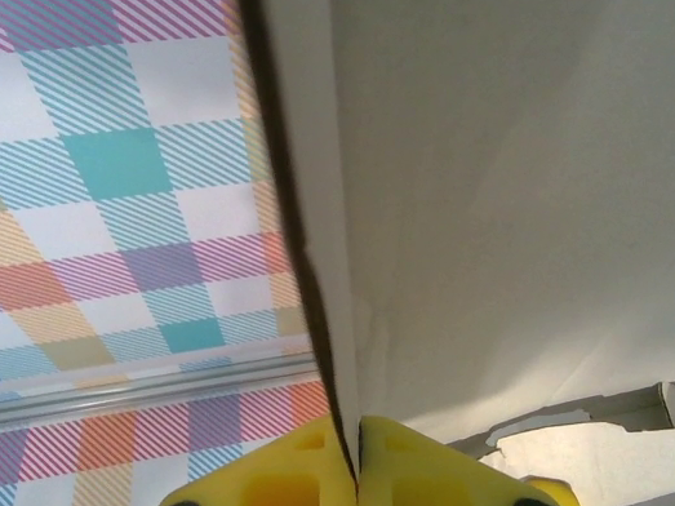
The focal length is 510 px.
<question>In this photo, does the plaid wall at 96,176 lie less than 30 cm from the point the shot was taken from? (Y/N)</question>
<answer>N</answer>
<question>What distance separates the surface at 586,436 from the camera? (in centimetres) Leave out the unit.</question>
<answer>14.8</answer>
<question>Work out whether the surface at 443,489 or the surface at 234,192 is the more distant one.</question>
<answer>surface at 234,192</answer>
